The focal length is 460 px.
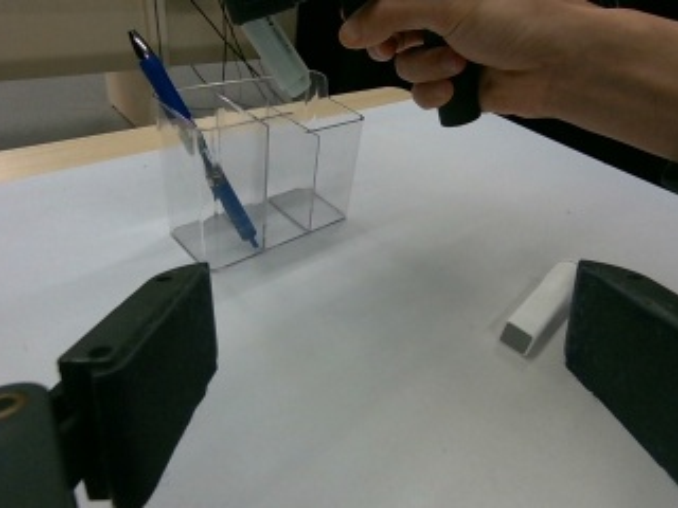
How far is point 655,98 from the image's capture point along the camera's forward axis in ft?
0.666

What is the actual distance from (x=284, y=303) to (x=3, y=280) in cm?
16.7

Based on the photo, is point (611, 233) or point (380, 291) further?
point (611, 233)

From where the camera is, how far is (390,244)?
0.357m

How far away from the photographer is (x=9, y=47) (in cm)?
132.0

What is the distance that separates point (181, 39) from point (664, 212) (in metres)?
1.641

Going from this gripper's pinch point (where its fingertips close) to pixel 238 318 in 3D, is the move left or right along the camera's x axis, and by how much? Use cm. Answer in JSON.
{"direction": "left", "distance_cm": 7.4}

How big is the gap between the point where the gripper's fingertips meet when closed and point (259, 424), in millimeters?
144

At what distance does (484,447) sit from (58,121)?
217.6 cm

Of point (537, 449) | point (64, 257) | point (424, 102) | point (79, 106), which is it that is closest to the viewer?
point (537, 449)

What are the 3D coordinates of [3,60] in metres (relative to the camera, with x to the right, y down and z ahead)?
(-0.946, -0.547, 1.324)

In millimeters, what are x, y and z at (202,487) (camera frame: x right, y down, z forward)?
(-58, 100, 198)

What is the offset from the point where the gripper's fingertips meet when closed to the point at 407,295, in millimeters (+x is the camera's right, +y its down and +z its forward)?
(33, 21, 198)

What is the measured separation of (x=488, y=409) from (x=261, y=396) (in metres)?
0.121

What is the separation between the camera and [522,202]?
0.437 metres

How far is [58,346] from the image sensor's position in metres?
0.247

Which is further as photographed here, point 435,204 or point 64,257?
point 435,204

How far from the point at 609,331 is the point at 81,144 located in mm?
506

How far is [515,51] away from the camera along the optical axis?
20.8cm

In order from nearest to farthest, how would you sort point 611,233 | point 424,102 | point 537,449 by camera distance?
1. point 537,449
2. point 424,102
3. point 611,233

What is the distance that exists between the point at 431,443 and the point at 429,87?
0.613ft

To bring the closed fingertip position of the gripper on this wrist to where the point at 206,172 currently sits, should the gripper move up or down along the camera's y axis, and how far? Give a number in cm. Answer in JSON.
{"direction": "up", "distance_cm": 5.4}

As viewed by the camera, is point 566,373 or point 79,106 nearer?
point 566,373

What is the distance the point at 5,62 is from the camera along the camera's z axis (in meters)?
1.329

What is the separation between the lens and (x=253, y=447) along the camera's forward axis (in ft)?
0.704

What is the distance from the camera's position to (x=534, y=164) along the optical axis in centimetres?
51.4

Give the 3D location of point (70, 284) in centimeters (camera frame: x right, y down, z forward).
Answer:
(-16.2, 1.9, 28.4)
